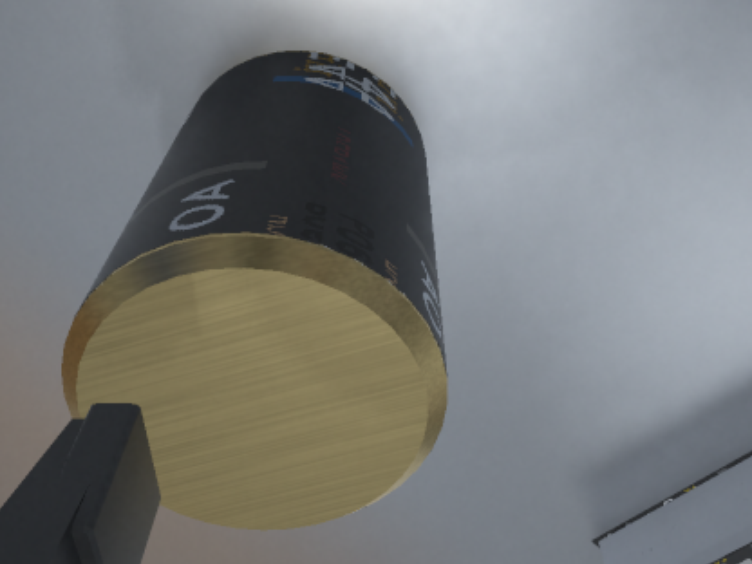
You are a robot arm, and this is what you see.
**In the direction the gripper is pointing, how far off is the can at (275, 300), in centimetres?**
3.4

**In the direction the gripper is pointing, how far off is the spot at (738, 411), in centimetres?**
14.3

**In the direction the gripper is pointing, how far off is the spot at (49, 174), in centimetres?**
14.2

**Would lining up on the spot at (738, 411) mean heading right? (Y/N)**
Y

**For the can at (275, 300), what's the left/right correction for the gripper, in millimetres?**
34 left

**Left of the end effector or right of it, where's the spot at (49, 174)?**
left

